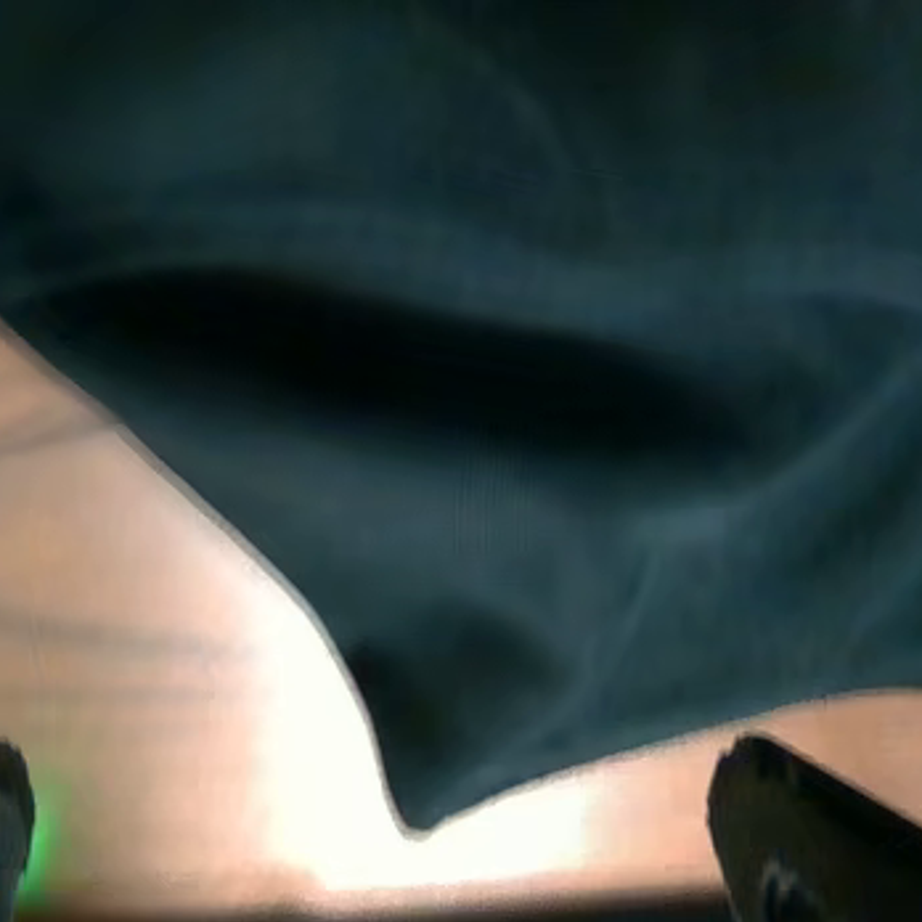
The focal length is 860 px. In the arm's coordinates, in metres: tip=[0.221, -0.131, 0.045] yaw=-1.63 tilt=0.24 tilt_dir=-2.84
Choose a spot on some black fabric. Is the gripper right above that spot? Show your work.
Black fabric: pixel (642, 319)
Going straight down, the gripper lands at: (344, 497)
Error right in the image ≈ 0.044 m
Error up in the image ≈ 0.026 m
Image right, in the arm's axes = (cos(yaw), sin(yaw)) = (cos(-1.63), sin(-1.63)) = (-0.059, -0.998)
Image up, in the arm's axes = (-sin(yaw), cos(yaw)) = (0.998, -0.059)
Move = error right × image right + error up × image up = 0.044 × (-0.059, -0.998) + 0.026 × (0.998, -0.059) = (0.023, -0.045) m
Target = tip + move = (0.221, -0.131) + (0.023, -0.045) = (0.244, -0.176) m
Distance to move = √(0.023² + (-0.045)²) = 0.051 m
Lined up (within 0.02 m)? 0.051 ≥ 0.02, so no
